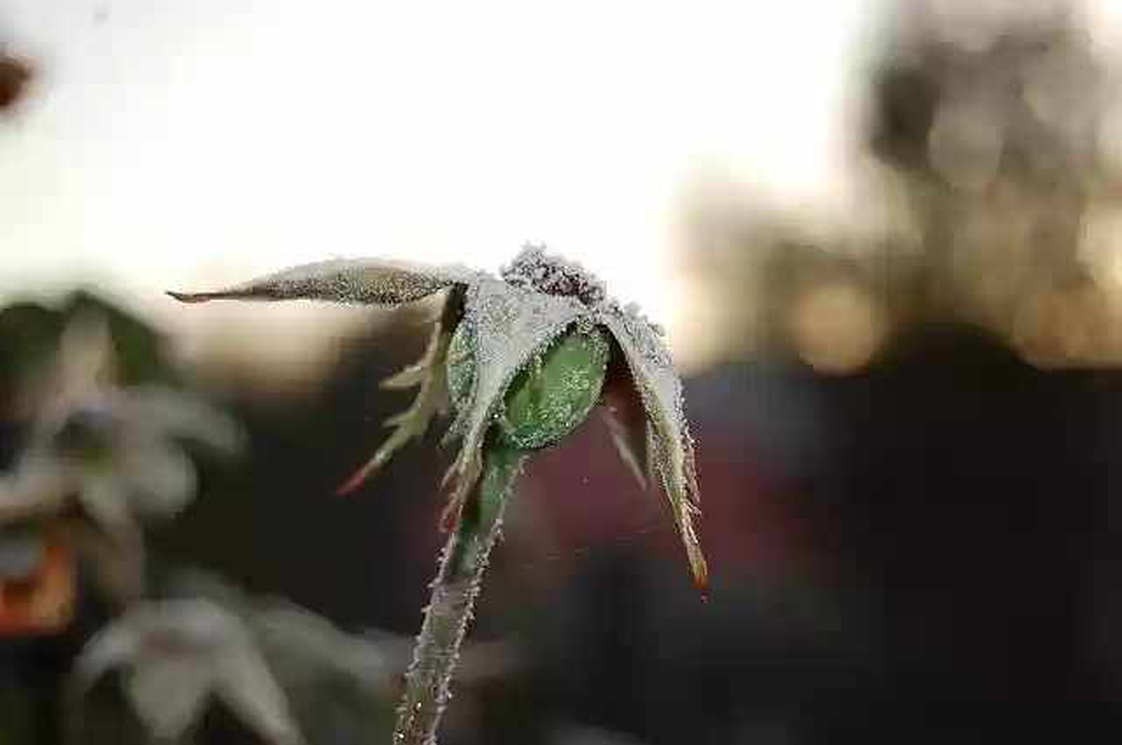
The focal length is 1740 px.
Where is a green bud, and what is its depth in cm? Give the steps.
Pixel: (539, 386)
Endpoints: (451, 393), (602, 381)
Apparent span = sqrt((602 - 451)^2 + (393 - 381)^2) = 151 px
Real span: about 1.1 cm
Distance = focal length * real span / apparent span = 1740 * 1.1 / 151 = 12.7 cm
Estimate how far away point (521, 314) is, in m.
0.131
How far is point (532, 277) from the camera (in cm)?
13.6
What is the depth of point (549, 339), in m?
0.130
